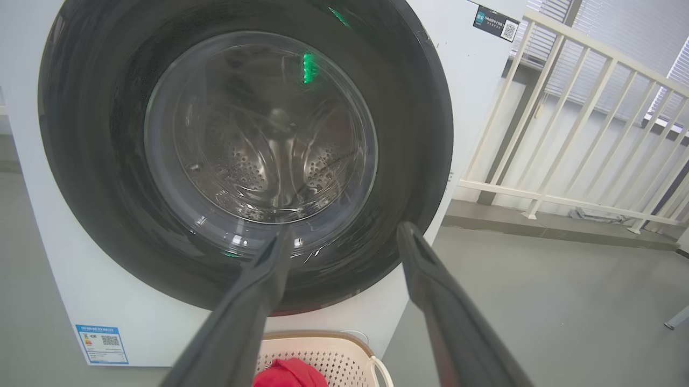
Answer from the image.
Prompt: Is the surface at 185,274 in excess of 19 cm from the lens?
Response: Yes

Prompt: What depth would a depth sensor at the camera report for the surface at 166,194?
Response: Approx. 35.2 cm

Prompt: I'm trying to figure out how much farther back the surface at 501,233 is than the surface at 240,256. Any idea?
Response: Approx. 104.6 cm

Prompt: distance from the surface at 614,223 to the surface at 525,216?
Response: Approx. 83.1 cm

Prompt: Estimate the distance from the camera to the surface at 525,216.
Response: Approx. 156.8 cm

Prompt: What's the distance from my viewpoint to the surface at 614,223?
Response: Approx. 175.9 cm

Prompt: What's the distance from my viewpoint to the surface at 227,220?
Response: Approx. 40.6 cm

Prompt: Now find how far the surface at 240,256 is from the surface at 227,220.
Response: Approx. 6.1 cm

